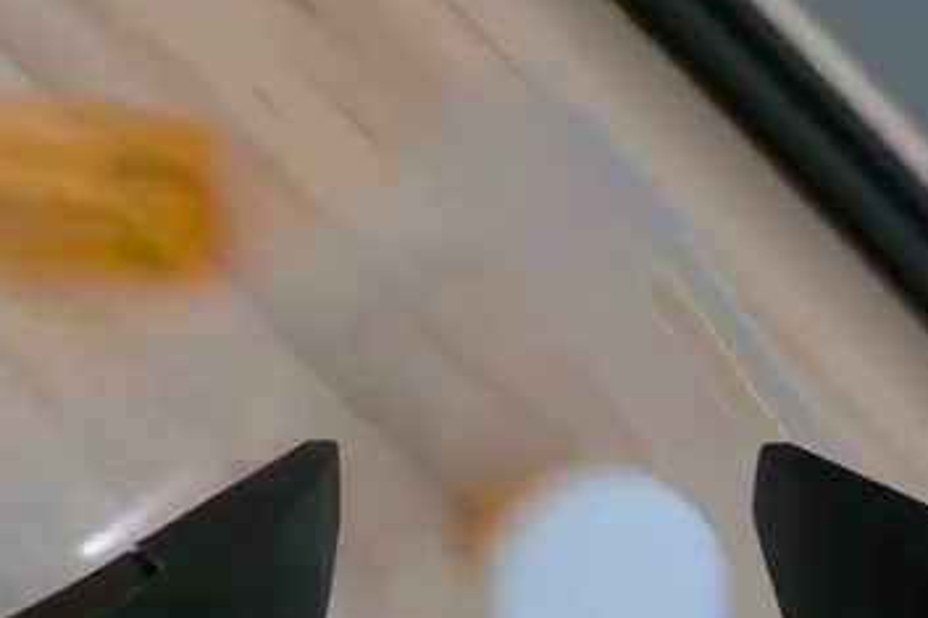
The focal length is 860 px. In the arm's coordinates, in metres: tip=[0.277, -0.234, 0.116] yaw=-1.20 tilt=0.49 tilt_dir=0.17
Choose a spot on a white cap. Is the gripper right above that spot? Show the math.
White cap: at (608, 571)
Where the gripper would land: (470, 451)
Error right in the picture ≈ 0.019 m
Error up in the picture ≈ -0.020 m
Picture right, in the arm's axes = (cos(yaw), sin(yaw)) = (cos(-1.20), sin(-1.20)) = (0.362, -0.932)
Picture up, in the arm's axes = (-sin(yaw), cos(yaw)) = (0.932, 0.362)
Move = error right × picture right + error up × picture up = 0.019 × (0.362, -0.932) + (-0.020) × (0.932, 0.362) = (-0.012, -0.025) m
Target = tip + move = (0.277, -0.234) + (-0.012, -0.025) = (0.265, -0.259) m
Distance to move = √((-0.012)² + (-0.025)²) = 0.028 m
Lined up (within 0.02 m)? 0.028 ≥ 0.02, so no
